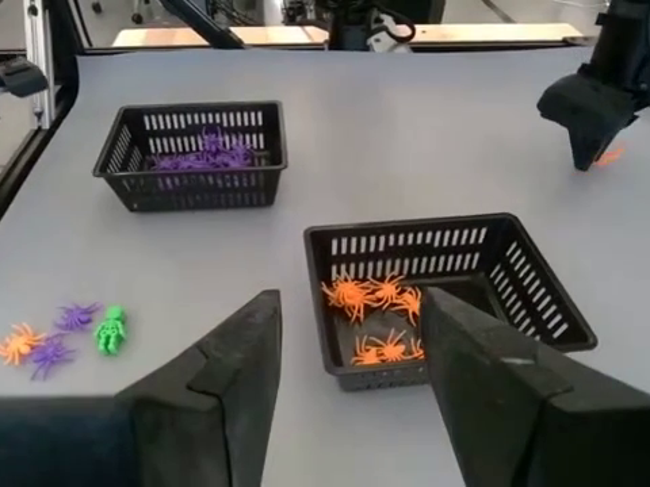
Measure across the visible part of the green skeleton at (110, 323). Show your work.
Physical size: about 3.5 cm
Opposite edges: (110, 306), (110, 355)
Apparent size = 355 - 306 = 49 px
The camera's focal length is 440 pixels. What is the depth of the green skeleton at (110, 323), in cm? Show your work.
Distance from the camera = focal length * physical size / apparent size = 440 * 3.5 / 49 = 31.4 cm
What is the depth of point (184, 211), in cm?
38.7
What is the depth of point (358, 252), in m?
0.31
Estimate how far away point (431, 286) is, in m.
0.33
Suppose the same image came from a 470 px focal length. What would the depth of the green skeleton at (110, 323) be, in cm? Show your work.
Distance from the camera = focal length * physical size / apparent size = 470 * 3.5 / 49 = 33.6 cm
